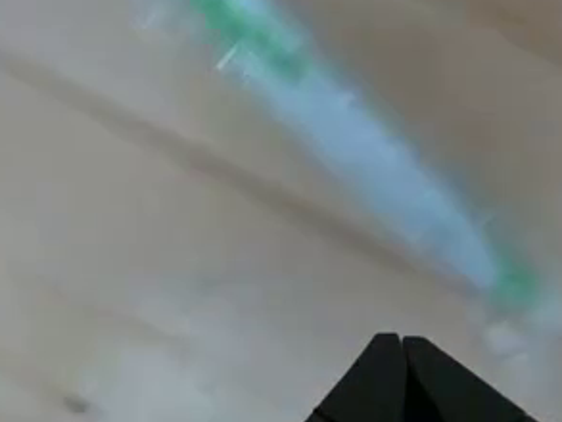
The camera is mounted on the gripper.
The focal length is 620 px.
The spot at [267, 346] appears at a camera distance of 0.13 m.
The spot at [185, 150] is at a depth of 0.12 m.
Comparing the spot at [70, 369] and the spot at [539, 133], the smaller distance from the camera belongs to the spot at [539, 133].
When the spot at [478, 129] and the spot at [309, 325] are compared by camera distance, the farther is the spot at [309, 325].
The camera sees the spot at [457, 309] at a depth of 0.12 m.
The distance of the spot at [267, 346] from the spot at [70, 369] is about 0.05 m.
